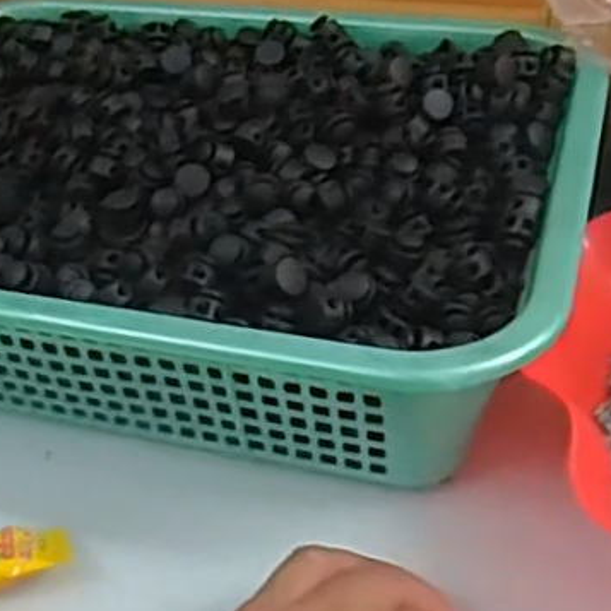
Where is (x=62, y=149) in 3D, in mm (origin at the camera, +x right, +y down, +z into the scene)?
(-126, -81, 544)

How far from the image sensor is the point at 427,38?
613mm

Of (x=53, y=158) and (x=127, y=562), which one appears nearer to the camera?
(x=127, y=562)

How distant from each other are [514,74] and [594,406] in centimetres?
17.8

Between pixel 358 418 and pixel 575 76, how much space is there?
0.234 metres

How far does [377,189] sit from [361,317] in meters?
0.101

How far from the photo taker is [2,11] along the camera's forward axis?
0.662 metres

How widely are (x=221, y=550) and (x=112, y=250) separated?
14.4 centimetres

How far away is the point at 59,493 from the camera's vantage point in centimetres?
47.5

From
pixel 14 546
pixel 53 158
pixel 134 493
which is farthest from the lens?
pixel 53 158

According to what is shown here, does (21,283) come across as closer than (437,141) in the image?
Yes

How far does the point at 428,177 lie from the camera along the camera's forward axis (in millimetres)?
507

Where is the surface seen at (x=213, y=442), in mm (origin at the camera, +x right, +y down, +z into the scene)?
(-41, 61, 472)

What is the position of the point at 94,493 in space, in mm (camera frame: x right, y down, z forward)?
(-95, 85, 479)

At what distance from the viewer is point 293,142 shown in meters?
0.536

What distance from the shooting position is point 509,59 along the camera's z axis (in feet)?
1.798

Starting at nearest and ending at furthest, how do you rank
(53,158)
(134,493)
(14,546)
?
(14,546)
(134,493)
(53,158)

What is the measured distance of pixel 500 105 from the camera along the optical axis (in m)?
0.533

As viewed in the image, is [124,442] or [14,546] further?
[124,442]

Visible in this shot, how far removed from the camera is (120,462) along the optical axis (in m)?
0.492

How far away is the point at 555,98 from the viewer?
1.802 feet

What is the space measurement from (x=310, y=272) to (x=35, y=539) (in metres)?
0.160
